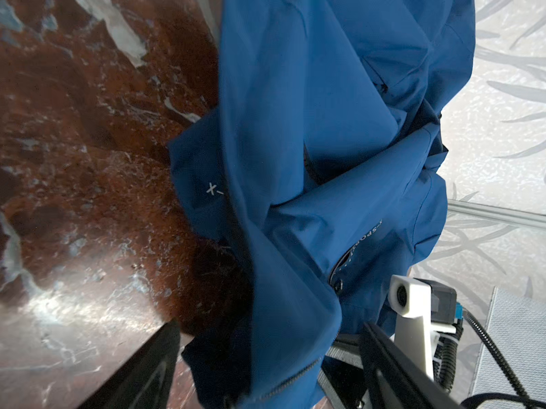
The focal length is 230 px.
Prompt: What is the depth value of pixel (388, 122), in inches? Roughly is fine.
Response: From where the picture was taken, pixel (388, 122) is about 8 inches away.

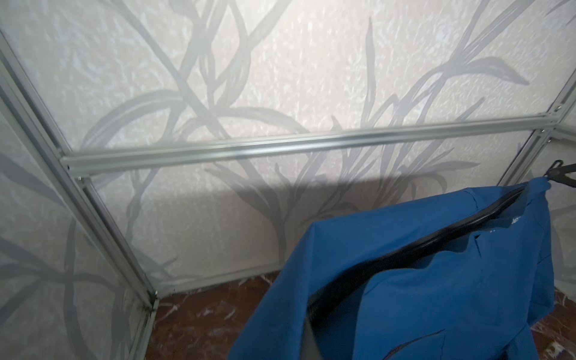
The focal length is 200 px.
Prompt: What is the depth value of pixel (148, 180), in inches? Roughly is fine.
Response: From where the picture was taken, pixel (148, 180) is about 17 inches away.

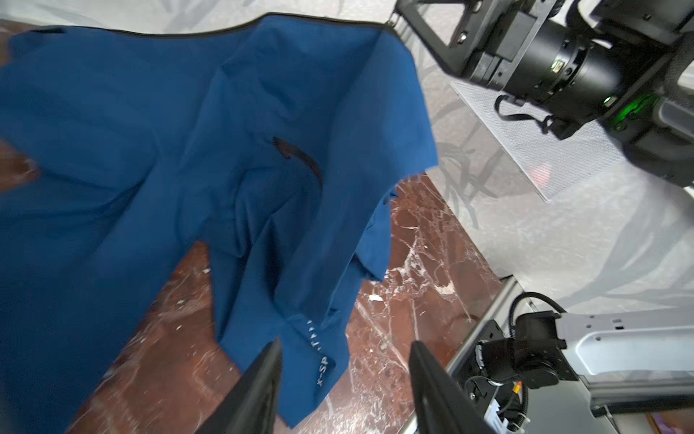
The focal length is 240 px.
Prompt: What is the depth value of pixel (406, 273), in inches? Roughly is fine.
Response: From where the picture was taken, pixel (406, 273) is about 19 inches away.

